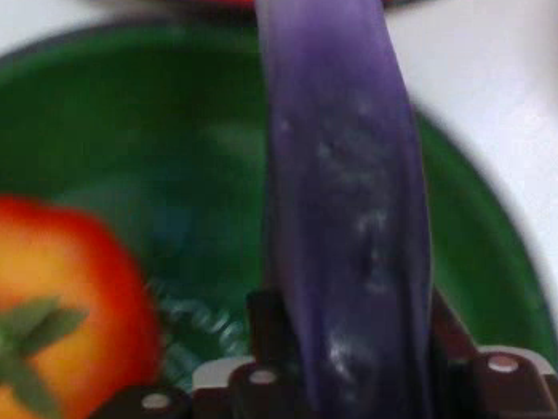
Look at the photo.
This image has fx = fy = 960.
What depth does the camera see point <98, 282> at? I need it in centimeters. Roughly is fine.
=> 25
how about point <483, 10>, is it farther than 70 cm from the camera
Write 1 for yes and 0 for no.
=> 0
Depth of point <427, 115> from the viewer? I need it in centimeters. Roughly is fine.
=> 29
